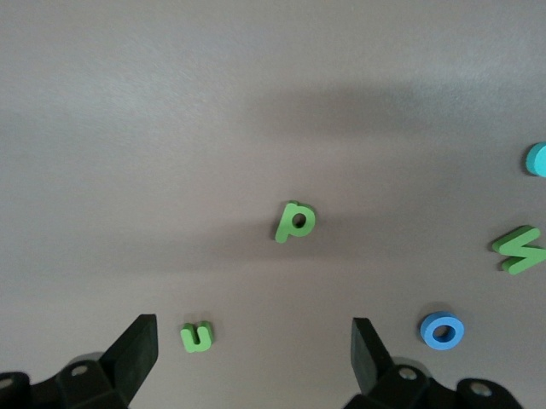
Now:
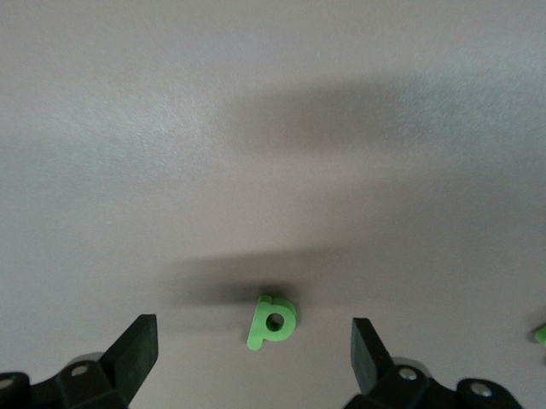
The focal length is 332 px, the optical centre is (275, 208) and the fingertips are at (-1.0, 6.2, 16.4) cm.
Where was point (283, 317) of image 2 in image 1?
[305, 216]
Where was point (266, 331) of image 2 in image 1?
[291, 227]
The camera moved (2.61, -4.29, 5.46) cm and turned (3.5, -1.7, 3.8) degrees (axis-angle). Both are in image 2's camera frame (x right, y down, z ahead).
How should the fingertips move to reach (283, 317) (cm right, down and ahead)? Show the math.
Match in image 1: (305, 216)
Lens distortion: small
With the camera's turn undone = (305, 216) rotated by (-3.5, 1.7, -3.8) degrees = (316, 234)
Parallax in y = 234 - 317 = -83 px
Pixels from centre = 234 - 208 = 26 px
Depth = (focal length × move down - pixels from centre × move ahead) / parallax = (332 × (-4.29) - 26 × 5.46) / (-83) = (-1424.28 - 141.96) / (-83) = -1566.24 / (-83) = 18.9 cm
Right of the camera = (x - centre x) × depth / focal length = (283 - 275) × 18.9 / 332 = 0.5 cm
Down from the camera = (y - centre y) × depth / focal length = (317 - 208) × 18.9 / 332 = 6.2 cm
Offset = (right, down, depth) - fingertips = (0.5, 6.2, 18.9) - (-1.0, 6.2, 16.4) = (1.5, 0.0, 2.5) cm
Would the fingertips close on that exact spot? no
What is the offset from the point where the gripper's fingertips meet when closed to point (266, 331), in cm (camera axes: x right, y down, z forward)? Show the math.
Match in image 1: (291, 227)
Lens distortion: small
With the camera's turn undone = (291, 227) rotated by (-3.5, 1.7, -3.8) degrees = (303, 246)
Parallax in y = 246 - 331 = -85 px
Pixels from centre = 246 - 208 = 38 px
Depth = (focal length × move down - pixels from centre × move ahead) / parallax = (332 × (-4.29) - 38 × 5.46) / (-85) = (-1424.28 - 207.48) / (-85) = -1631.76 / (-85) = 19.2 cm
Right of the camera = (x - centre x) × depth / focal length = (266 - 275) × 19.2 / 332 = -0.5 cm
Down from the camera = (y - centre y) × depth / focal length = (331 - 208) × 19.2 / 332 = 7.1 cm
Offset = (right, down, depth) - fingertips = (-0.5, 7.1, 19.2) - (-1.0, 6.2, 16.4) = (0.5, 0.9, 2.8) cm
Would the fingertips close on that exact spot? no
